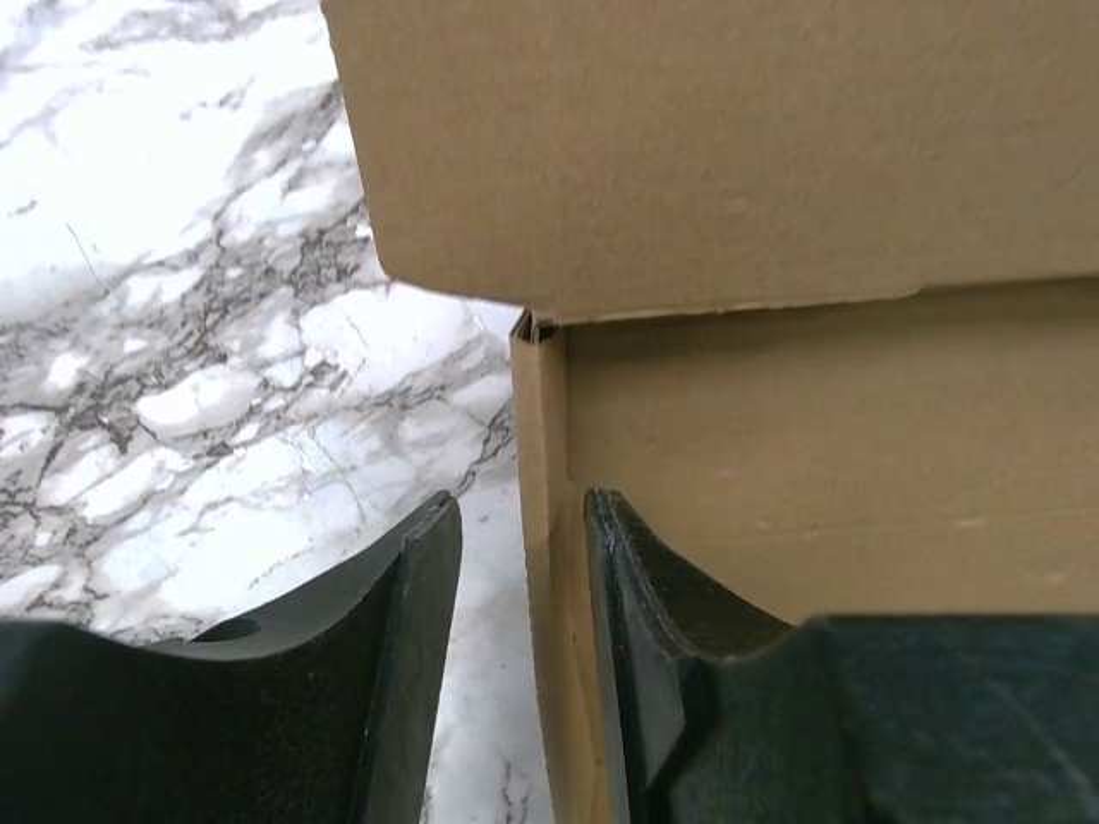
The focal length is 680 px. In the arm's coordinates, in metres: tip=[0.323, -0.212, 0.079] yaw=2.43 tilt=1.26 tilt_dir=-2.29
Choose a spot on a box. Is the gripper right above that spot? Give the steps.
Box: pixel (792, 230)
Spot straight below the gripper: (527, 559)
Gap right in the image ≈ 0.044 m
Gap up in the image ≈ 0.030 m
Image right, in the arm's axes = (cos(yaw), sin(yaw)) = (cos(2.43), sin(2.43)) = (-0.757, 0.653)
Image up, in the arm's axes = (-sin(yaw), cos(yaw)) = (-0.653, -0.757)
Move = gap right × image right + gap up × image up = 0.044 × (-0.757, 0.653) + 0.030 × (-0.653, -0.757) = (-0.053, 0.006) m
Goal = tip + move = (0.323, -0.212) + (-0.053, 0.006) = (0.270, -0.206) m
Distance to move = √((-0.053)² + 0.006²) = 0.053 m
Lined up (within 0.02 m)? 0.053 ≥ 0.02, so no
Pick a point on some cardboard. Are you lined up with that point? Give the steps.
Cardboard: pixel (574, 162)
Spot straight below the gripper: (527, 559)
Gap right in the image ≈ 0.009 m
Gap up in the image ≈ 0.037 m
Image right, in the arm's axes = (cos(yaw), sin(yaw)) = (cos(2.43), sin(2.43)) = (-0.757, 0.653)
Image up, in the arm's axes = (-sin(yaw), cos(yaw)) = (-0.653, -0.757)
Move = gap right × image right + gap up × image up = 0.009 × (-0.757, 0.653) + 0.037 × (-0.653, -0.757) = (-0.031, -0.022) m
Goal = tip + move = (0.323, -0.212) + (-0.031, -0.022) = (0.292, -0.234) m
Distance to move = √((-0.031)² + (-0.022)²) = 0.038 m
Lined up (within 0.02 m)? 0.038 ≥ 0.02, so no
